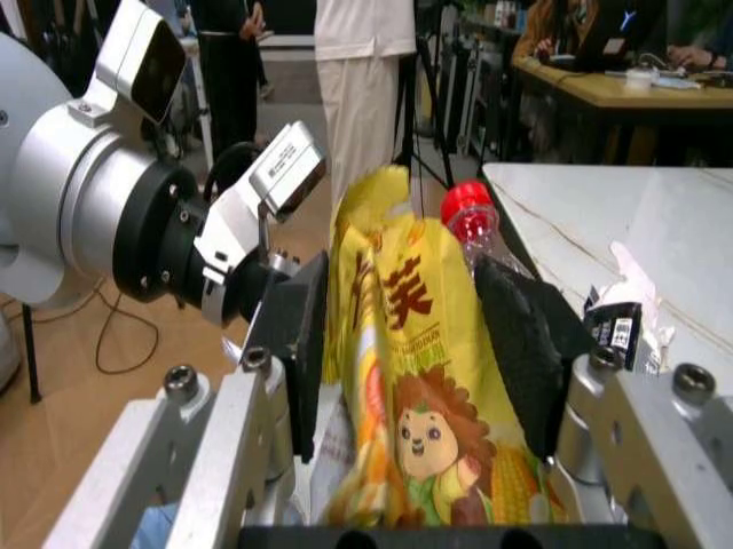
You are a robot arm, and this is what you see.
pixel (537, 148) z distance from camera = 84.5in
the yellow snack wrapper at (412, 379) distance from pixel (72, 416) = 60.8in
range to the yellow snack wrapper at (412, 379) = 4.7in
